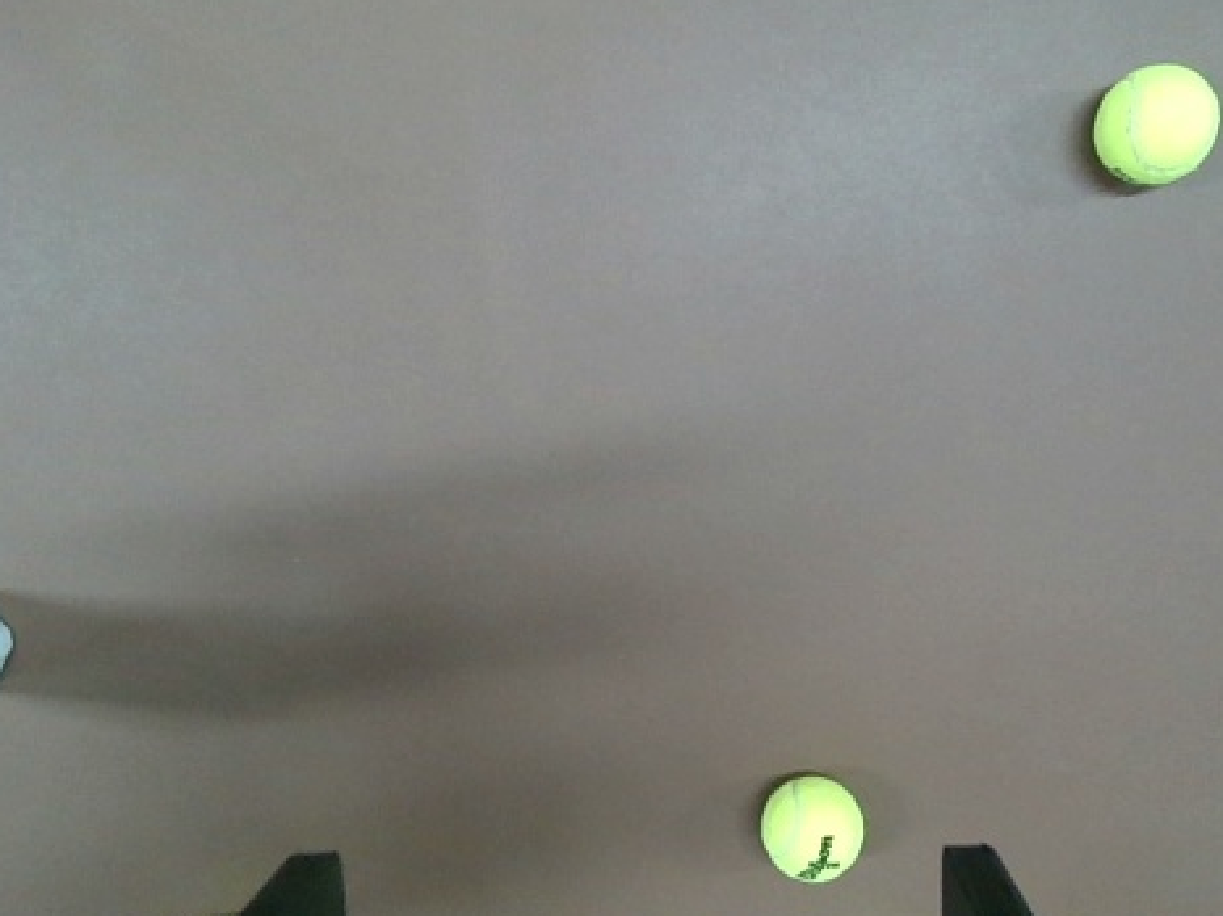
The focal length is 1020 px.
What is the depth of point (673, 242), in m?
0.632
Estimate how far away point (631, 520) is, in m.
0.671
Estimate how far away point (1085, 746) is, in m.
0.700
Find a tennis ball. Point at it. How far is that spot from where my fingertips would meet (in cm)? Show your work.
Where the fingertips would meet: pixel (645, 864), depth ~ 16.4 cm
Tennis ball: pixel (1158, 116), depth ~ 55.9 cm
Ahead = object depth - fingertip depth = 55.9 - 16.4 = 39.5 cm
Right of the fingertips ~ 25.8 cm
Down from the fingertips ~ -26.9 cm
Total distance = sqrt(ahead**2 + right**2 + down**2) = sqrt(39.5**2 + 25.8**2 + (-26.9)**2) = 54.3 cm
